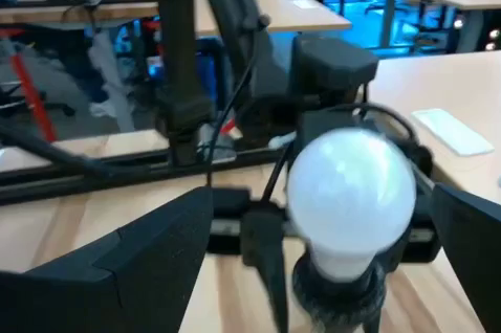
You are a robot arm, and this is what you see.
(1) does the gripper need to shift left to line up with the white lightbulb at (x=351, y=181)
Reply YES or NO.
Solution: NO
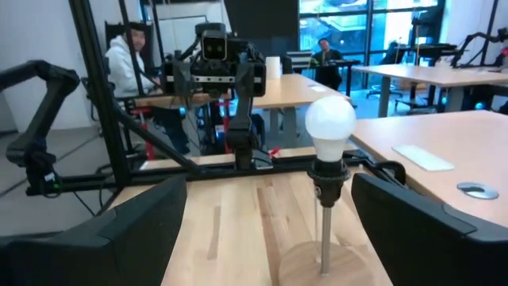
(2) does the gripper need to shift left to line up with the white lightbulb
Reply YES or NO.
Solution: NO
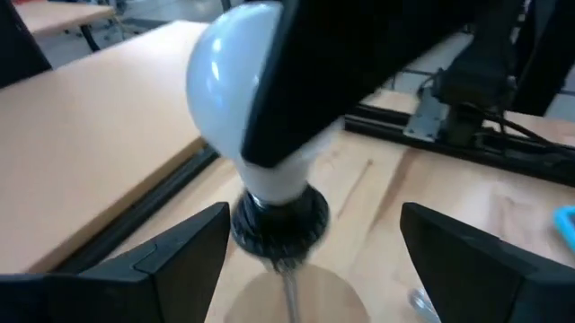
(3) does the gripper need to shift left to line up with the bulb
Reply YES or NO.
Solution: YES
